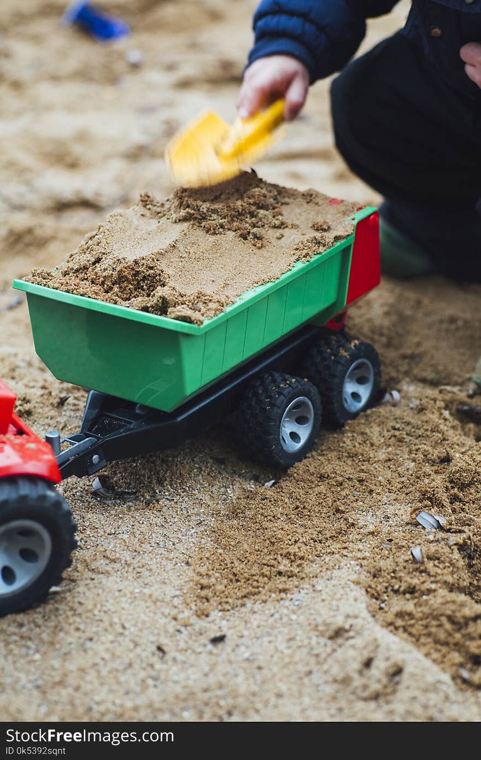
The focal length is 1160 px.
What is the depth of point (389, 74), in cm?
100.5
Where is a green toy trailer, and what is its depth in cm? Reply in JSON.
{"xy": [215, 362], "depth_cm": 79.5}
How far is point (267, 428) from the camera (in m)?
0.849
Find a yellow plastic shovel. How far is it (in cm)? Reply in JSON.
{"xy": [221, 145], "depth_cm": 93.0}
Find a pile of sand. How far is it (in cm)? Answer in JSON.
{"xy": [200, 247], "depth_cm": 84.2}
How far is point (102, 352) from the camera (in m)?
0.795
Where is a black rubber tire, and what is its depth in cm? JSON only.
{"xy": [336, 371], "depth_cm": 90.4}
